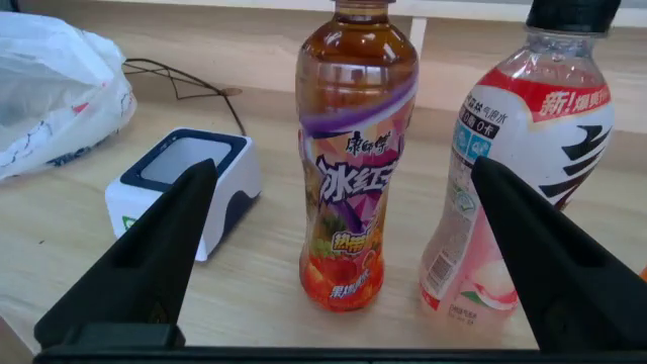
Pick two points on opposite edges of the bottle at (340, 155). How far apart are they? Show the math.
Real span ≈ 5.2 cm
Edges: (300, 155), (399, 155)
Span in the image = 399 - 300 = 99 px
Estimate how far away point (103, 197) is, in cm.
36.1
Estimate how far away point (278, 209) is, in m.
0.344
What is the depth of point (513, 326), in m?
0.247
